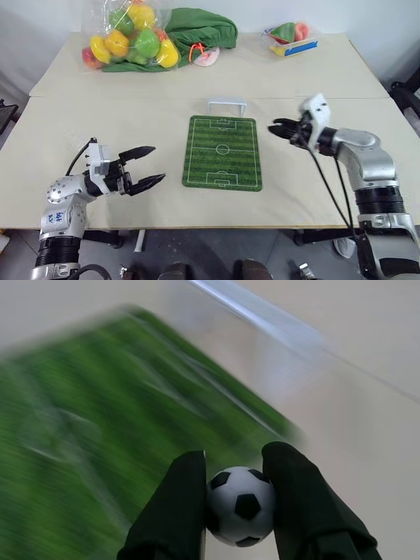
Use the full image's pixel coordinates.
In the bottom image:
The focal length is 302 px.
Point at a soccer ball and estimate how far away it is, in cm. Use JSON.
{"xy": [239, 506], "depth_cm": 7.6}
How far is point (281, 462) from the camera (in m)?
0.08
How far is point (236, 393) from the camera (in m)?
0.22
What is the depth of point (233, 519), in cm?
7.6
